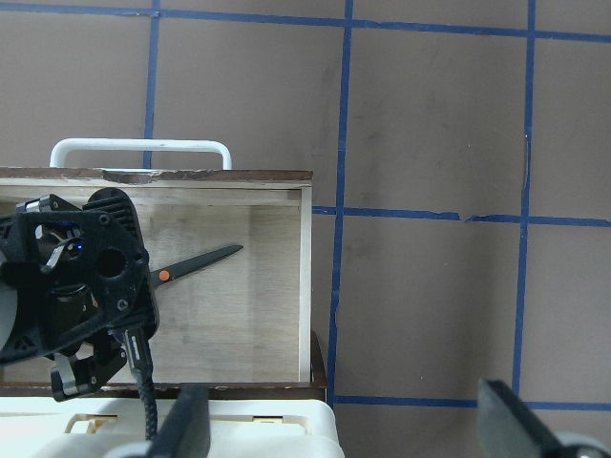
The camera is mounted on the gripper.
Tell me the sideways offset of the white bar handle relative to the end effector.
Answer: Measured left/right from the fingertips, the white bar handle sits 239 mm to the left.
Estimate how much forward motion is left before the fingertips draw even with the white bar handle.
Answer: Projected onto the approach axis, the distance from the fingertips to the white bar handle comes to 266 mm.
